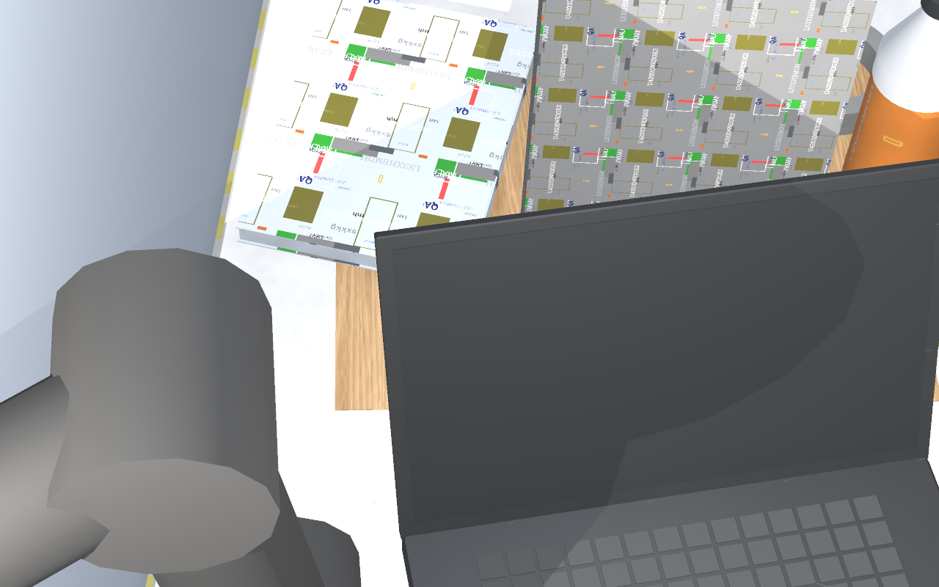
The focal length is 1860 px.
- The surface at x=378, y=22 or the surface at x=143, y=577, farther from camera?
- the surface at x=143, y=577
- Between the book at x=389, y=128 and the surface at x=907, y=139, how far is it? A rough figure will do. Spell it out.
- thirty-seven centimetres
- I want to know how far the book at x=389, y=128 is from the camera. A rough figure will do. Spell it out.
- one hundred thirty-six centimetres
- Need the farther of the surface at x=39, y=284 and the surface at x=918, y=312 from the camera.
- the surface at x=39, y=284
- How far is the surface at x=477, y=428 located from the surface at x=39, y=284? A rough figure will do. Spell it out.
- fifty-five centimetres
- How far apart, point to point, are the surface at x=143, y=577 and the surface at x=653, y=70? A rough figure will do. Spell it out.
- one hundred twenty centimetres
